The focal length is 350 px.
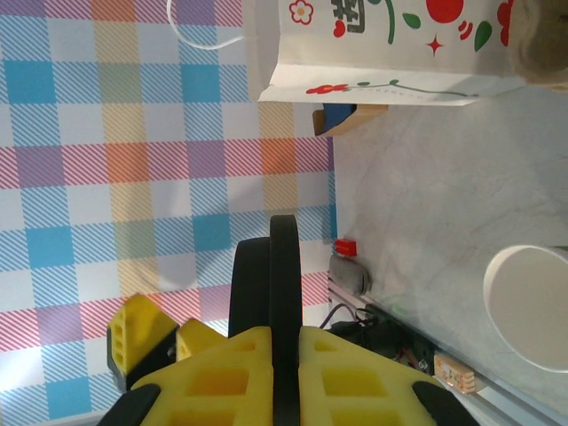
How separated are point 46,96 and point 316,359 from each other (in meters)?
0.875

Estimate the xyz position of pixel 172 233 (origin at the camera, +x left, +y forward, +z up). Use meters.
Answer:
(0.252, 0.817, -0.046)

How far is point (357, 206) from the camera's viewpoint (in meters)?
0.733

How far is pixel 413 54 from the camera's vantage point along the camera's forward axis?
0.929 feet

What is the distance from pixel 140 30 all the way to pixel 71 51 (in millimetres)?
152

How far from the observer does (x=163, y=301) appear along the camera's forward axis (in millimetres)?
825

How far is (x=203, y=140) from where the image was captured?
32.20 inches

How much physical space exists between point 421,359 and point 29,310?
801mm

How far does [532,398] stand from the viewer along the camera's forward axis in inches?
14.71

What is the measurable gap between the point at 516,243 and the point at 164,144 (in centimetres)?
69.7

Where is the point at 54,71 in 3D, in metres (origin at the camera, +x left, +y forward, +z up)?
(0.477, 0.731, 0.302)

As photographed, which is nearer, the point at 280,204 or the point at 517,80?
the point at 517,80

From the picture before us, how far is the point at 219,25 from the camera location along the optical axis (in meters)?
0.807

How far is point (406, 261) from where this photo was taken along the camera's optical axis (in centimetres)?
57.7

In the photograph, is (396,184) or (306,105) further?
(306,105)

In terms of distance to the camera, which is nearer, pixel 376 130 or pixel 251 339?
pixel 251 339

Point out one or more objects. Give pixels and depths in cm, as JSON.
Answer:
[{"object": "black lid", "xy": [284, 266], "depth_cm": 10.0}]

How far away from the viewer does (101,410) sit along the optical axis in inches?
31.93
